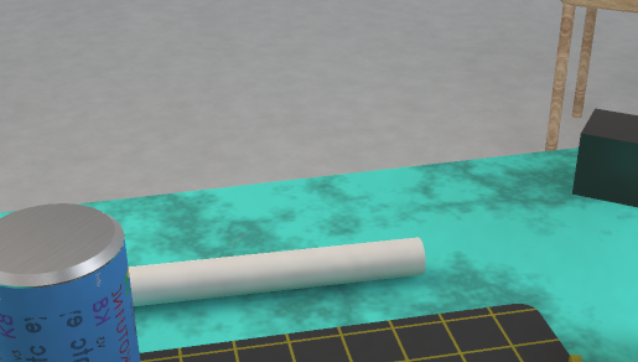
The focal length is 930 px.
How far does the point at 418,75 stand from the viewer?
9.557 ft

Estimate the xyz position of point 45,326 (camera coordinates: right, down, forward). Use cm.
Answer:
(-12.7, 6.7, 43.1)

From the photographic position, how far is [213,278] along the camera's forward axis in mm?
580

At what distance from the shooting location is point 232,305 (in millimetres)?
592

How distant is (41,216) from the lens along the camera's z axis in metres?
0.47

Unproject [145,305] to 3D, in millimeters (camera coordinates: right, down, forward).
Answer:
(-110, 79, 593)

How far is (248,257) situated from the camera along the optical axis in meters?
0.59

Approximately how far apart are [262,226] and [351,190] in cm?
8.6

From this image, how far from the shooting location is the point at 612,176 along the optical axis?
2.293ft

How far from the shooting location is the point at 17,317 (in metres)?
0.43

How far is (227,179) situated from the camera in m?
2.30
